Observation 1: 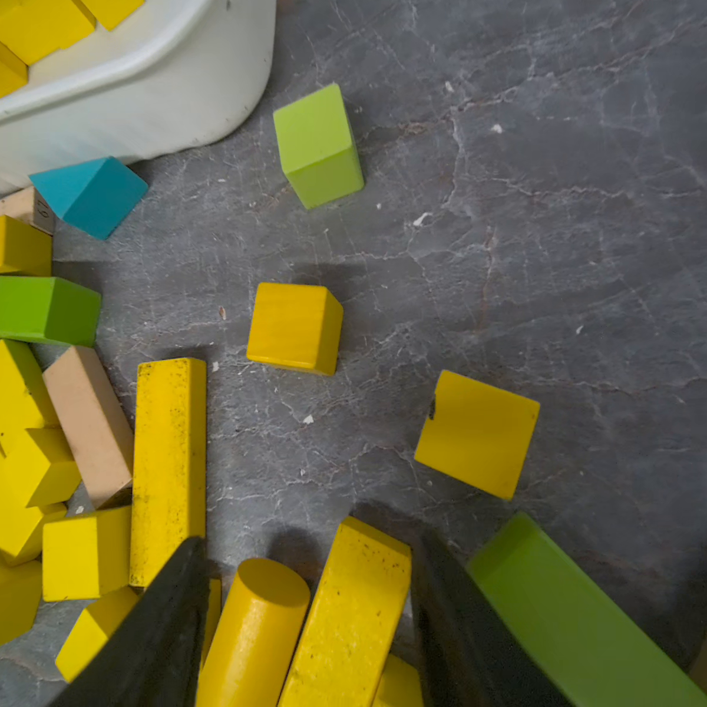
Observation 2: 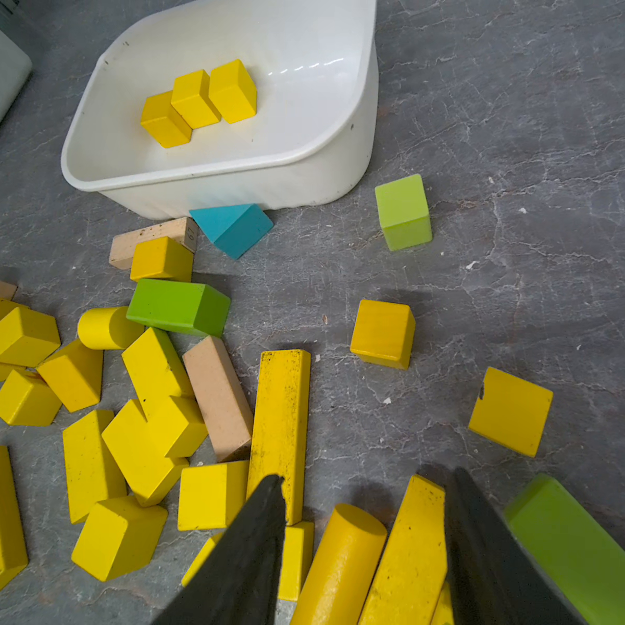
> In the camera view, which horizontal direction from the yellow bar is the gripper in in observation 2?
left
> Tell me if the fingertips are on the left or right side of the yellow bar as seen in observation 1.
right
